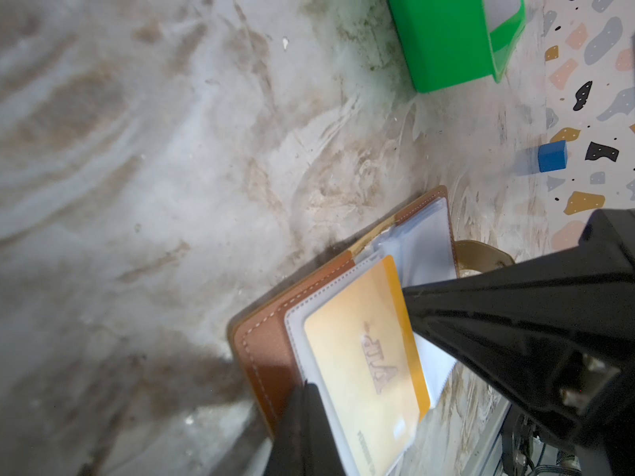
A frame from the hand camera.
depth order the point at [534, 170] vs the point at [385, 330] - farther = point at [534, 170]
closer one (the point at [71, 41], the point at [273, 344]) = point at [71, 41]
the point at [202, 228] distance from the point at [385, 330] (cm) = 9.0
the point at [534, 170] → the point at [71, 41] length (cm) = 53.3
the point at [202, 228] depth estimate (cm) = 7.8
